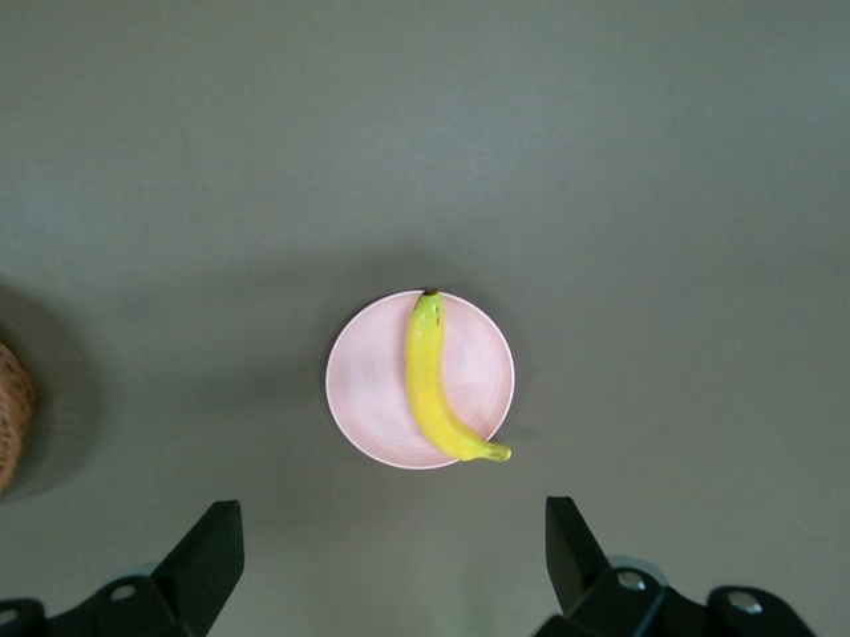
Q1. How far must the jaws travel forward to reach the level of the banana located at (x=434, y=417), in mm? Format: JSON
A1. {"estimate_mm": 362}

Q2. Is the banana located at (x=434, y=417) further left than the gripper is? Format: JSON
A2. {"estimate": false}

